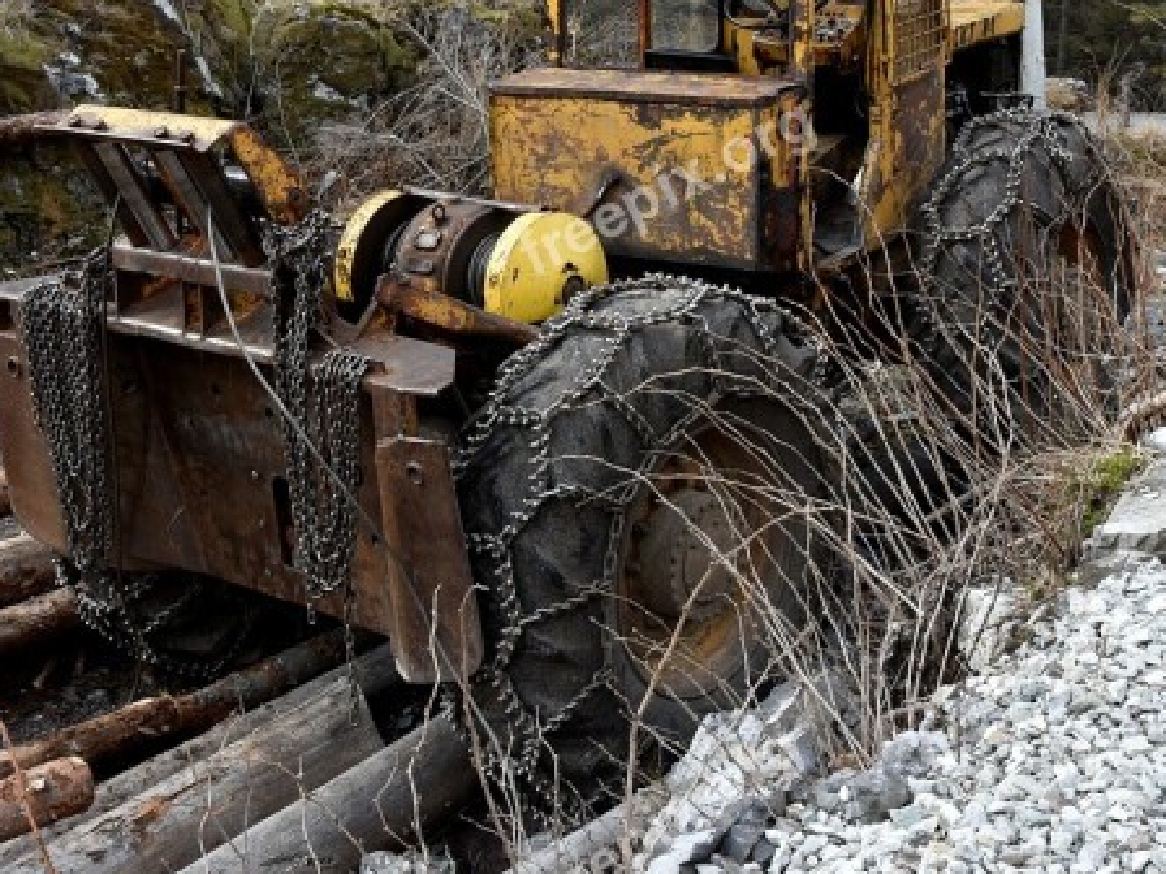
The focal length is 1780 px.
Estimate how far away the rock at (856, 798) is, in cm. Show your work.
Edge pixels: (812, 803), (911, 789)
True span ~ 22.7 cm
Span in pixels = sqrt((911 - 812)**2 + (803 - 789)**2) = 100 px
Depth = focal length * true span / span in pixels = 1780 * 22.7 / 100 = 404.1 cm
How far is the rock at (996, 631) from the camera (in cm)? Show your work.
Edge pixels: (980, 586), (979, 671)
True span ~ 23.5 cm
Span in pixels = sqrt((980 - 979)**2 + (671 - 586)**2) = 85 px
Depth = focal length * true span / span in pixels = 1780 * 23.5 / 85 = 492.1 cm
